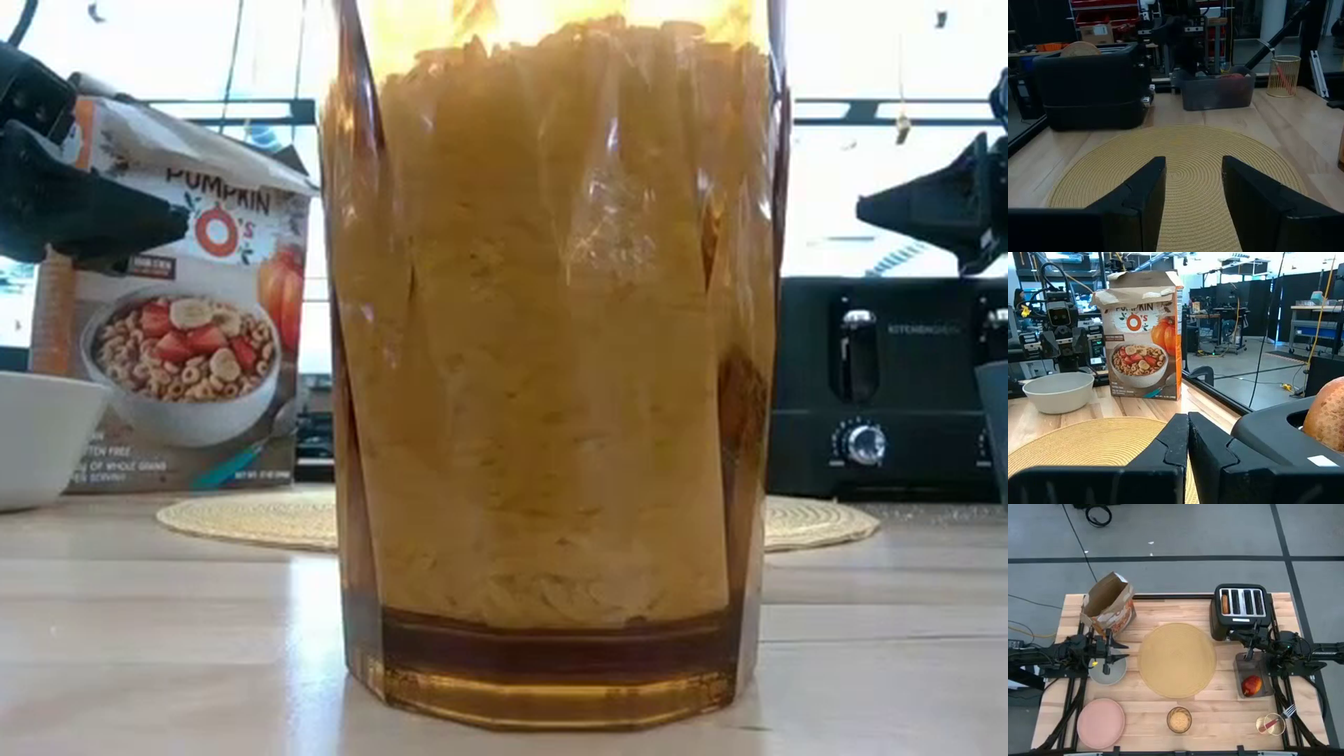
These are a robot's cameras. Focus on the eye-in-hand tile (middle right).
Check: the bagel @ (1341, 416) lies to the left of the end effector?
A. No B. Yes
A

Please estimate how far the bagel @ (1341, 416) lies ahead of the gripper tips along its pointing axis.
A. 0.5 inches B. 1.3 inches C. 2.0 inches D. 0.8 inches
C

